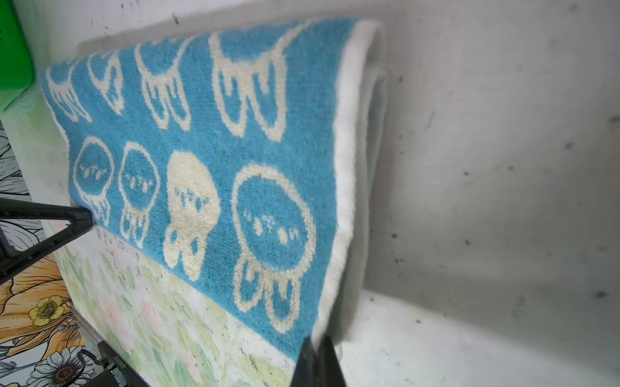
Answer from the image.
Prompt: distance from point <424, 243> to point <571, 168>? Use cm. No need to be exact.
Response: 4 centimeters.

Prompt: distance from point <245, 306> to point <457, 116>? Use cm. No need to be exact.
Response: 12 centimeters.

Prompt: distance from point <393, 176> to point <252, 275>? Use cm. No need to be exact.
Response: 8 centimeters.

Prompt: Tell me the distance between the camera and point <424, 243>. Use cm. No need to be exact.
Response: 9 centimeters.

Prompt: Is point <571, 168> at less than 5 centimeters from the camera?
Response: No.

Prompt: What distance is point <252, 275> from the camera at? Use cm. No need to be exact.
Response: 12 centimeters.

Prompt: distance from camera to point <294, 3>? Use cm. No need to be exact.
Response: 9 centimeters.

Prompt: Give me the depth of point <245, 306>. Use cm. No need to be exact.
Response: 12 centimeters.

